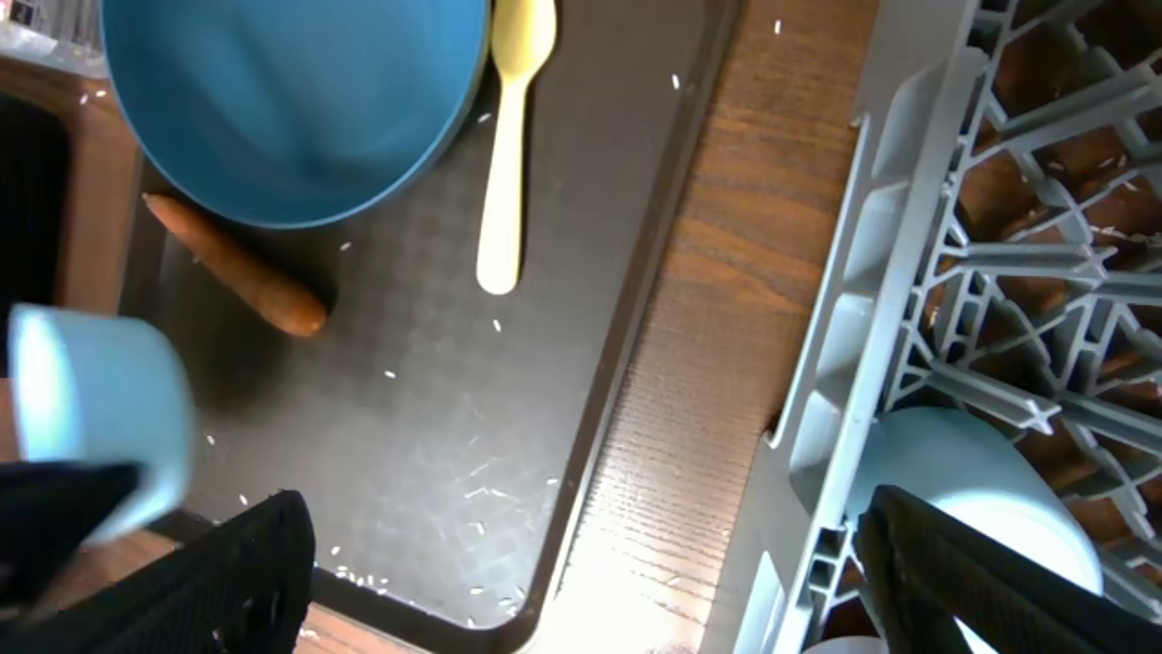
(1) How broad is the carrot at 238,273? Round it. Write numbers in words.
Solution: one inch
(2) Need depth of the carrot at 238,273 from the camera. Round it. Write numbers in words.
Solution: thirteen inches
